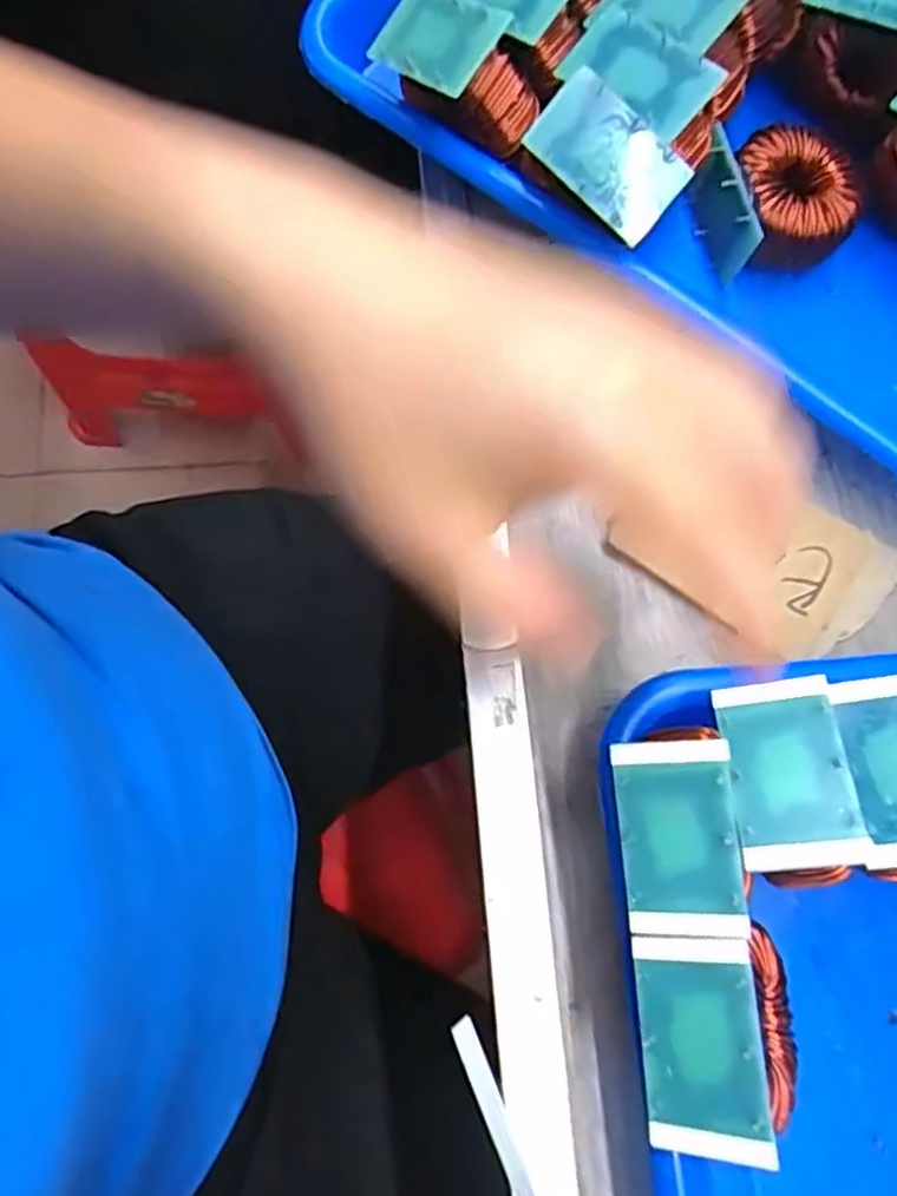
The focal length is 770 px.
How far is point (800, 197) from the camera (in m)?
0.28
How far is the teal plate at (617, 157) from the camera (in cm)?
25.0
